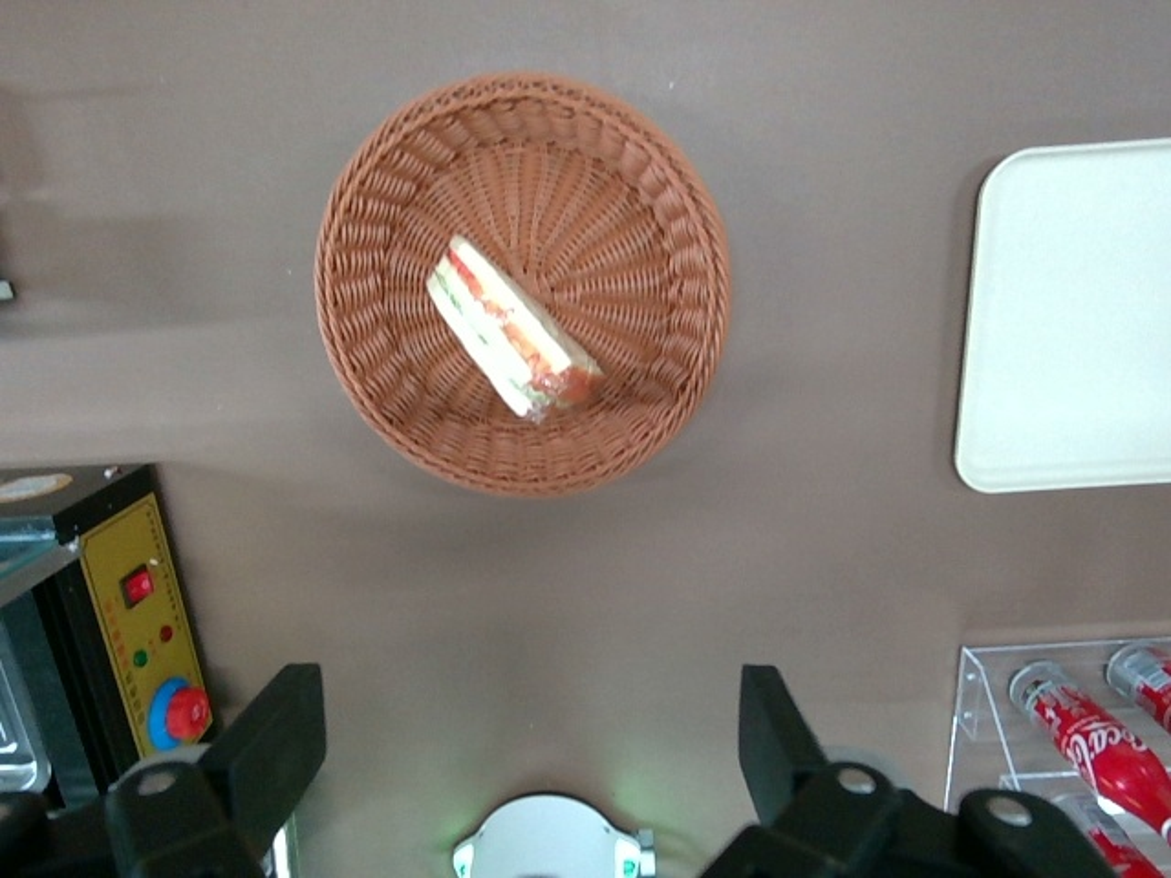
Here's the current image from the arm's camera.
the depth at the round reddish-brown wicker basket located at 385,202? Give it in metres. about 0.504 metres
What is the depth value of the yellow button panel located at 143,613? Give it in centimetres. about 56.6 centimetres
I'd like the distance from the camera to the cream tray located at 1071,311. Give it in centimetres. about 54.9 centimetres
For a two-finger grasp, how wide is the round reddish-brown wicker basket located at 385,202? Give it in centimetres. about 28.9 centimetres
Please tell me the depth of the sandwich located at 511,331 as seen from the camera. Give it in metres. about 0.459 metres
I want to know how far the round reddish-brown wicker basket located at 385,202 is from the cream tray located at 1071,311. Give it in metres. about 0.527 metres
